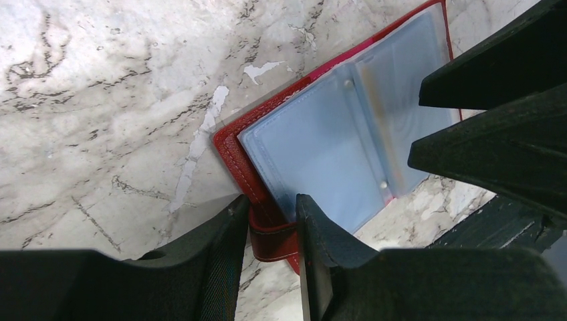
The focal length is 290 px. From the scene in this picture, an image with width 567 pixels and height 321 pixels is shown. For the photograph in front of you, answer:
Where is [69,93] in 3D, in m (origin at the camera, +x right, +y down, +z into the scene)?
(-0.081, -0.027, 0.108)

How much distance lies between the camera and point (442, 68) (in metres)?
0.142

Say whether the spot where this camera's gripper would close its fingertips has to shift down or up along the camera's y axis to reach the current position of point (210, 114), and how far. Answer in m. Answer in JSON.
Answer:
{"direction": "up", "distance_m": 0.041}

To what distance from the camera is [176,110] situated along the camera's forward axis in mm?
126

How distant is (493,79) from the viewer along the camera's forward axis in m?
0.134

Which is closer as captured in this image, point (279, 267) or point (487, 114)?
point (487, 114)

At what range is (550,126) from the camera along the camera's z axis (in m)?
0.090

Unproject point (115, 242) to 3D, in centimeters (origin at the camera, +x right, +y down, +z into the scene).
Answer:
(-7.7, 3.5, 12.9)

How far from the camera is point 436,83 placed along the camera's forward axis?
14.5 centimetres

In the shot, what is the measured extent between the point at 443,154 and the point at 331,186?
0.216 ft

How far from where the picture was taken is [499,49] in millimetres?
125

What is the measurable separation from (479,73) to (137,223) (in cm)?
17.3

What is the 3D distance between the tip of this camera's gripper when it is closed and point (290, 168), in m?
0.019

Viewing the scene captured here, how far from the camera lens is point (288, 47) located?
14.1cm

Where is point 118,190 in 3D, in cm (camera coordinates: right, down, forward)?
(-7.2, 1.1, 12.4)

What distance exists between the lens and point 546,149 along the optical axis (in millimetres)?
95

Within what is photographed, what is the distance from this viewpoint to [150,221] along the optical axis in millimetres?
133

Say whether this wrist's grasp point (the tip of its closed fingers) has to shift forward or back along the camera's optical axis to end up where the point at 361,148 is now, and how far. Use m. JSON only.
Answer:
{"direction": "forward", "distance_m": 0.019}

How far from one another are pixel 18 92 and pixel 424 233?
0.257 m

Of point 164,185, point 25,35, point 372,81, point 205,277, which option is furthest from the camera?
point 372,81

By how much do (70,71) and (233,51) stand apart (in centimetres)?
6.3

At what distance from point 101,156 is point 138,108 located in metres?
0.025

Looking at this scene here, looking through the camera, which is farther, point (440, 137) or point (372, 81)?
point (372, 81)

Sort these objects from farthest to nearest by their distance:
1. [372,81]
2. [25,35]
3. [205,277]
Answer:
[372,81], [25,35], [205,277]

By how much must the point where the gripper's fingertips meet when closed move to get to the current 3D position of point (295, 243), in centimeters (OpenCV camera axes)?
(1.2, 2.4, 0.6)

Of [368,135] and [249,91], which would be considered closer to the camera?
[249,91]

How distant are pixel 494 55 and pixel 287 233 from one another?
12.7 cm
